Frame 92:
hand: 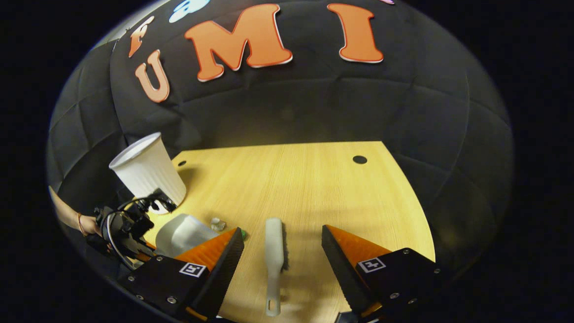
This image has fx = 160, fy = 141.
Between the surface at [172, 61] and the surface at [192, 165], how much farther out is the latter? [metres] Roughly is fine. 0.21
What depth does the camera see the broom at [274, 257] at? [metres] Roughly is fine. 0.21
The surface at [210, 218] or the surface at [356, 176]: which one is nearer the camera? surface at [210, 218]
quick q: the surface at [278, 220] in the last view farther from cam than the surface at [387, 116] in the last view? Nope.
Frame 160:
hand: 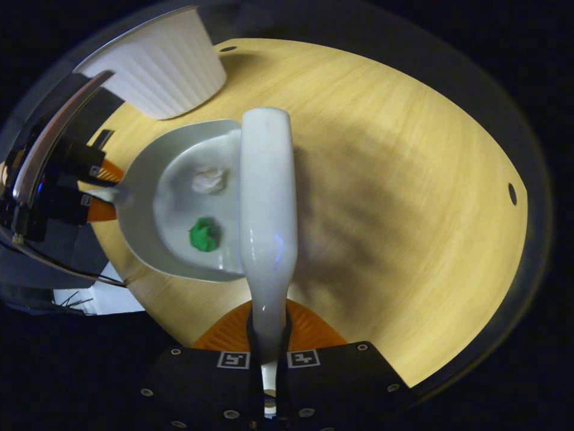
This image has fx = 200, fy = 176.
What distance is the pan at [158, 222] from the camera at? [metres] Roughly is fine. 0.19
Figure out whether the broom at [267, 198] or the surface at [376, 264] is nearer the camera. broom at [267, 198]
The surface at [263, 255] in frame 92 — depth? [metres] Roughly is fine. 0.26
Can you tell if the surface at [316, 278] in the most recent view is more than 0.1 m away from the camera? Yep.
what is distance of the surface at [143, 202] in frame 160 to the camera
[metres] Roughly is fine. 0.18
